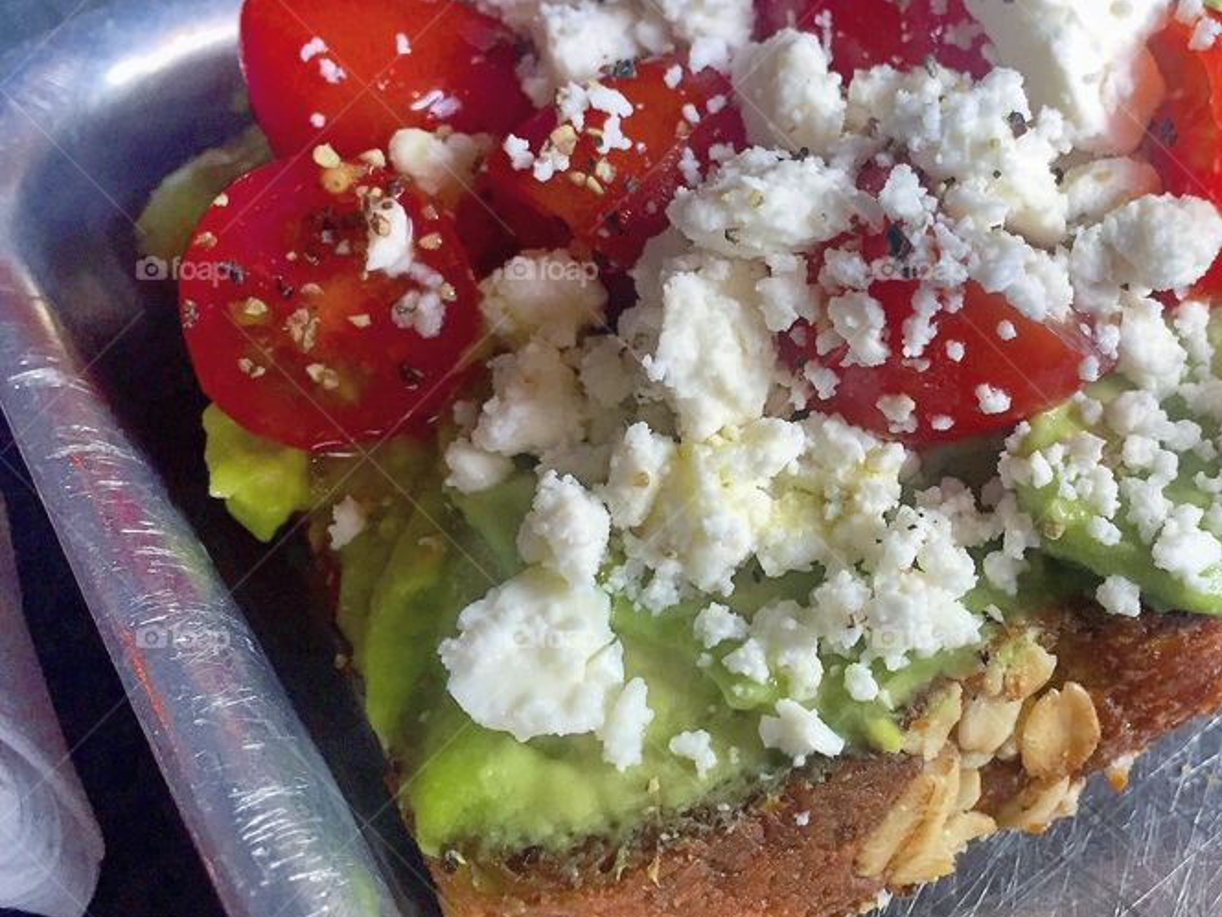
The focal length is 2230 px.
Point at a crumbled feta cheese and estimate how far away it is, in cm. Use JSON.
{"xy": [1060, 0], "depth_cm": 20.4}
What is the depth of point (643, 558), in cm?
19.9
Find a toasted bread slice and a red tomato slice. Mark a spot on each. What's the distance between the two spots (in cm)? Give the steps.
Toasted bread slice: pixel (968, 757), depth ≈ 21.3 cm
Red tomato slice: pixel (322, 304), depth ≈ 21.2 cm
Difference in the image plane ≈ 7.5 cm
Depth difference = 21.3 − 21.2 = 0.1 cm
Straight-line distance = √(difference in the image plane² + depth difference²) = √(7.5² + 0.1²) = 7.5 cm
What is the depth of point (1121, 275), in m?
0.20
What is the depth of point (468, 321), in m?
0.21
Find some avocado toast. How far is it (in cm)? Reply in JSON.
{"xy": [821, 367], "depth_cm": 20.1}
